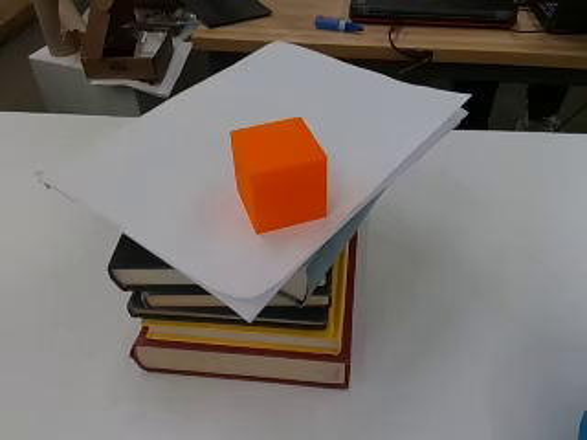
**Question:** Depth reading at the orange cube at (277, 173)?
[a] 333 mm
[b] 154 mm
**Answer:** a

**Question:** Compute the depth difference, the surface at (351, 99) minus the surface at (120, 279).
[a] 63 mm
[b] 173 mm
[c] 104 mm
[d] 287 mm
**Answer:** a

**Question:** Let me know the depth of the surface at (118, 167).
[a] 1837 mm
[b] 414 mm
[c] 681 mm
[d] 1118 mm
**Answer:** b

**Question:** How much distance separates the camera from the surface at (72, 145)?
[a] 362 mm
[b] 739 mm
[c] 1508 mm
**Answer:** b

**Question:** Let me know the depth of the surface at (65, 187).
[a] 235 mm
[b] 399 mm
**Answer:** b

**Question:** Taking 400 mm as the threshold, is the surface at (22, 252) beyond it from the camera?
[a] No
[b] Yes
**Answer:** b

